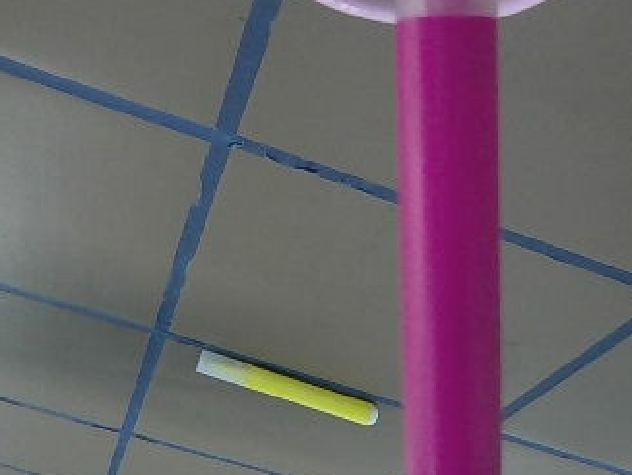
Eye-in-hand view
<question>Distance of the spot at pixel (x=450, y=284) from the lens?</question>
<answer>I'd say 13.2 centimetres.</answer>
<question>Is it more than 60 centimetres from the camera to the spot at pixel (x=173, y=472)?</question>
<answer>yep</answer>
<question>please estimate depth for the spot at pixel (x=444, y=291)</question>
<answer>Close to 13.2 centimetres.</answer>
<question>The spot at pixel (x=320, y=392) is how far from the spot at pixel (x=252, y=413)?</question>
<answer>I'd say 10.1 centimetres.</answer>
